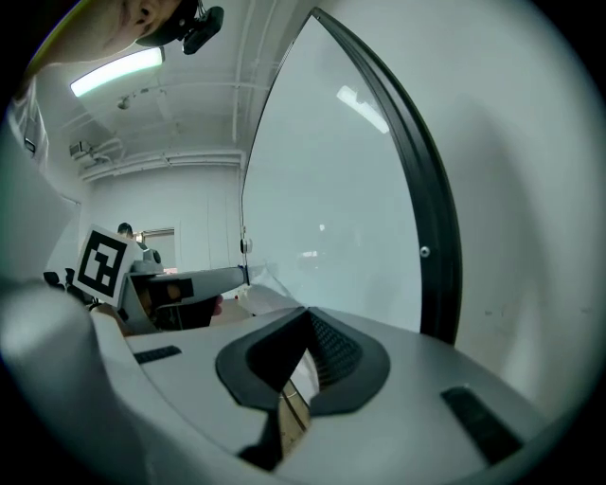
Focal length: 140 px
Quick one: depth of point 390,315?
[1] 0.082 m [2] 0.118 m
1
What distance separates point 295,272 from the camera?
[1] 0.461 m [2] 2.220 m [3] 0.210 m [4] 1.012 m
3
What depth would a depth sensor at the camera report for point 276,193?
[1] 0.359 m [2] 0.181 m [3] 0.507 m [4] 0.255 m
4
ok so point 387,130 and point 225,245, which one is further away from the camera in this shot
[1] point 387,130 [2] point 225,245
2
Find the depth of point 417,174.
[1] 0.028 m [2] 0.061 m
2
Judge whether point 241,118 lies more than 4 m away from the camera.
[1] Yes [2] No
2
